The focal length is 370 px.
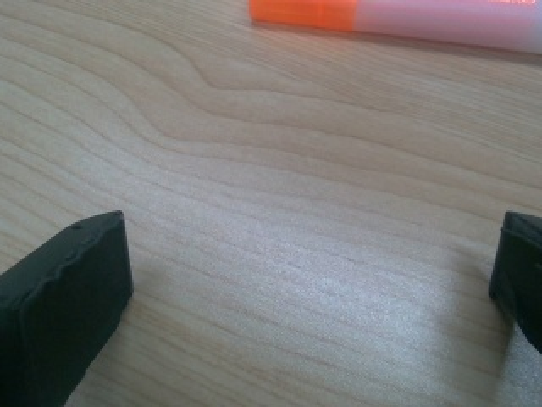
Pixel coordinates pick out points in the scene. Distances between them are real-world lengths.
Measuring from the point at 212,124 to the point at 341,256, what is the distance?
5.9cm

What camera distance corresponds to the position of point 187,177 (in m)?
0.112

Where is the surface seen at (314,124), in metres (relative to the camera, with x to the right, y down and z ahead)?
(0.014, -0.026, 0.120)

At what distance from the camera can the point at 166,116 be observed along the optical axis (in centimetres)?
12.3

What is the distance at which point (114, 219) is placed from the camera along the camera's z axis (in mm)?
76

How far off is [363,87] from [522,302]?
0.271ft

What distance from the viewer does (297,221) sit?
0.344 ft

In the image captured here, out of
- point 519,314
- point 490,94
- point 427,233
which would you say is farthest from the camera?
point 490,94

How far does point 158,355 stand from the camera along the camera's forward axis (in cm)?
9.0

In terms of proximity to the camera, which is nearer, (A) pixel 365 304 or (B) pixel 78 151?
(A) pixel 365 304

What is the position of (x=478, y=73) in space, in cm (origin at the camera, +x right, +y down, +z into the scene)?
(7.4, -4.6, 12.9)

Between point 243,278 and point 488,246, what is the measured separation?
6.8cm

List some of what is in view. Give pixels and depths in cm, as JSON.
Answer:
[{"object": "orange highlighter", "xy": [429, 19], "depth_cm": 12.8}]

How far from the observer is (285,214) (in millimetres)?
106

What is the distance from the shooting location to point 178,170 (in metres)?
0.113

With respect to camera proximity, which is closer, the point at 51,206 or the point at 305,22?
the point at 51,206

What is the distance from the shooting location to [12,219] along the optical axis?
4.20 inches
